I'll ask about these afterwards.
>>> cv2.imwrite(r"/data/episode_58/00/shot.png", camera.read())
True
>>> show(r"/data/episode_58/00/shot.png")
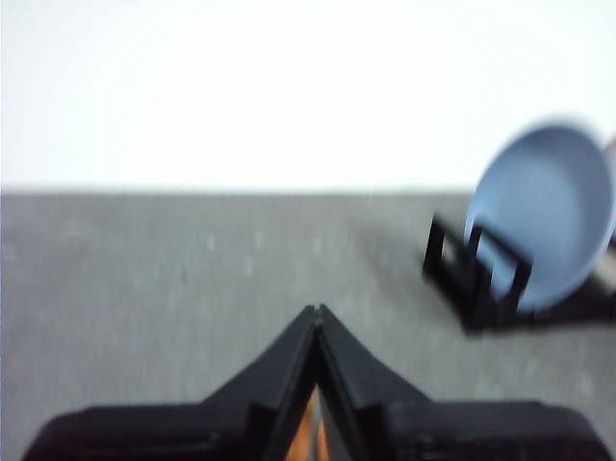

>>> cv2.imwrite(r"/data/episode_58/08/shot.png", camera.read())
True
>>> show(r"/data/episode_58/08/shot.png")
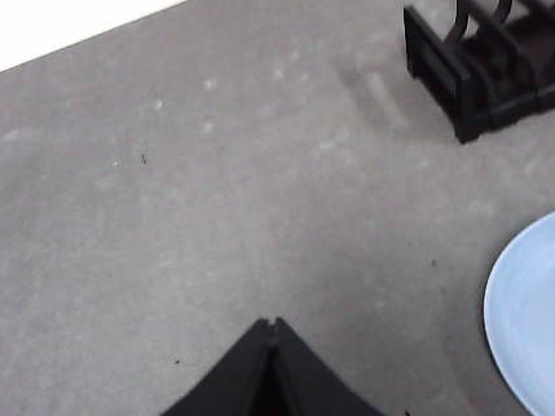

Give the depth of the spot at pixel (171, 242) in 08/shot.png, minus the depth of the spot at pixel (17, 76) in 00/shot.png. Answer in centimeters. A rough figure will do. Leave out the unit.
-9
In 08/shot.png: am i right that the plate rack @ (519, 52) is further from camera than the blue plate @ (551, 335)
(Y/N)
Y
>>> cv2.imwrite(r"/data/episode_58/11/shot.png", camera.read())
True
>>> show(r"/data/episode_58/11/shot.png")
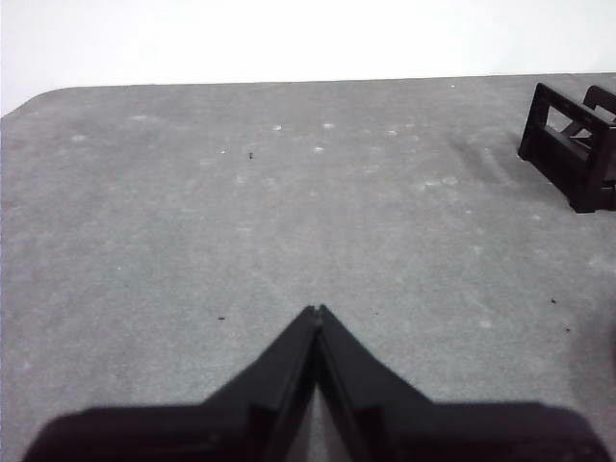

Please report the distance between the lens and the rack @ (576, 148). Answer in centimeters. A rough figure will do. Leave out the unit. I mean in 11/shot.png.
39
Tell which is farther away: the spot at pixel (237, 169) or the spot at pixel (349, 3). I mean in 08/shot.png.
spot at pixel (349, 3)
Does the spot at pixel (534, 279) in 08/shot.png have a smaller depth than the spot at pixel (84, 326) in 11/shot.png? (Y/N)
N
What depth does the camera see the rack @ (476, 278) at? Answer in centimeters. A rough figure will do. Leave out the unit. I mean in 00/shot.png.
43
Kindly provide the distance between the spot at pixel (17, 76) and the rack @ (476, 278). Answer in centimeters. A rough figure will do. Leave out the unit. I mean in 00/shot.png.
69
